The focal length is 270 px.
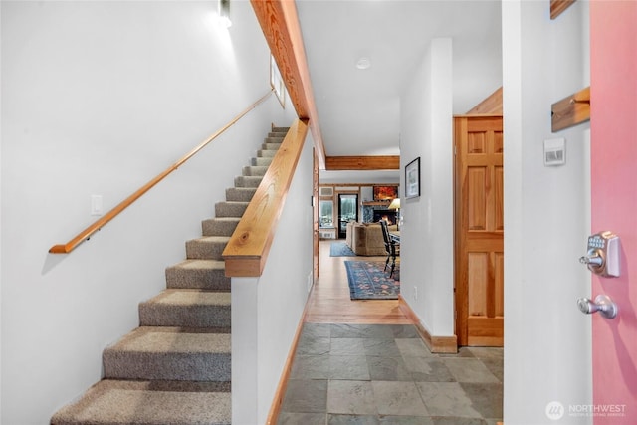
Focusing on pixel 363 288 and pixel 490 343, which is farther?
pixel 363 288

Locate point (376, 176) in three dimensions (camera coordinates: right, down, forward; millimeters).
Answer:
(2540, -1563, 11695)

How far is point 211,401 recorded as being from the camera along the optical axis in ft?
4.74

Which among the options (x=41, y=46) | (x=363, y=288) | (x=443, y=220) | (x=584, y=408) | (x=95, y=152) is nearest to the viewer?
(x=584, y=408)

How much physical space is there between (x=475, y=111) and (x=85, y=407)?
16.6 ft

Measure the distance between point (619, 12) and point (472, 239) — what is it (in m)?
1.91

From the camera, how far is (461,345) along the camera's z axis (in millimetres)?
2412

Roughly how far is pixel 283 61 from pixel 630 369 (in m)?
2.40

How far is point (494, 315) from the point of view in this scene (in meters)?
2.44

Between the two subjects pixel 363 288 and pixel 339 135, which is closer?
pixel 363 288

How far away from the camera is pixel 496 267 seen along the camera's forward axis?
2445 millimetres

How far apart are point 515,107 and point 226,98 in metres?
3.14

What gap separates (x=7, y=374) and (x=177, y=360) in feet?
2.28

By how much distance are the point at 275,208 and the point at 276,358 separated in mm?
887

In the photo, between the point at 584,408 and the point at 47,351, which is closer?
the point at 584,408

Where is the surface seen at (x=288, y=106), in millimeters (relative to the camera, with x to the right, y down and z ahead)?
(-762, -2647, 6727)

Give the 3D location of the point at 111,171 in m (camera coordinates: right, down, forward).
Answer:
(-1.33, -0.26, 1.72)

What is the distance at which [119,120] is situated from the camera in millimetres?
1787

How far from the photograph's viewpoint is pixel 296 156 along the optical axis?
6.77 feet

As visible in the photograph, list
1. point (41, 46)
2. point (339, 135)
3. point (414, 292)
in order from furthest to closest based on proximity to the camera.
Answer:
1. point (339, 135)
2. point (414, 292)
3. point (41, 46)

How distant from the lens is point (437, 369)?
2.04 meters

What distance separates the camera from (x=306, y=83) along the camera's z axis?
2637mm

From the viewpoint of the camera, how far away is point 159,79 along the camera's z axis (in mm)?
2189
